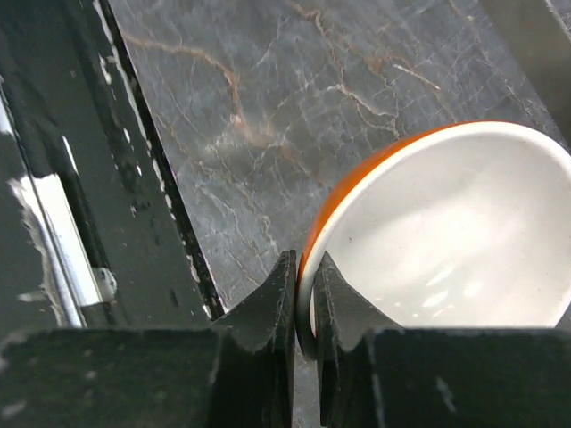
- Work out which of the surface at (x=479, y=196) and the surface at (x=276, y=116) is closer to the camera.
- the surface at (x=479, y=196)
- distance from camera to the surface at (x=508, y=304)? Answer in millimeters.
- approximately 159 millimetres
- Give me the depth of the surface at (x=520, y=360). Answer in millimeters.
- approximately 31 millimetres
